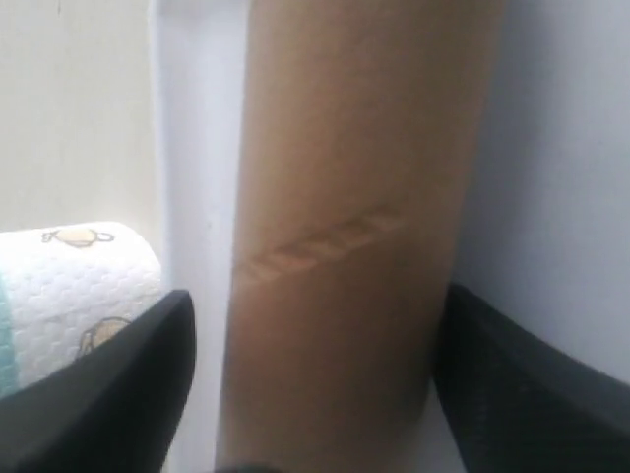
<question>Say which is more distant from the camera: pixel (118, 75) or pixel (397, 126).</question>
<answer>pixel (118, 75)</answer>
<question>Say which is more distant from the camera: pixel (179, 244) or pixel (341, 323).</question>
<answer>pixel (179, 244)</answer>
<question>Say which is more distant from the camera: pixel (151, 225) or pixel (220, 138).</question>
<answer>pixel (151, 225)</answer>
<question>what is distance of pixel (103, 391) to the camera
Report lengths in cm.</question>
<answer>7.0 cm</answer>
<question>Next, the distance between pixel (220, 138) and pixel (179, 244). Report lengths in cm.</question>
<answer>4.9 cm</answer>
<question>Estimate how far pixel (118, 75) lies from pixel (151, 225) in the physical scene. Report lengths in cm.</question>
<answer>7.0 cm</answer>
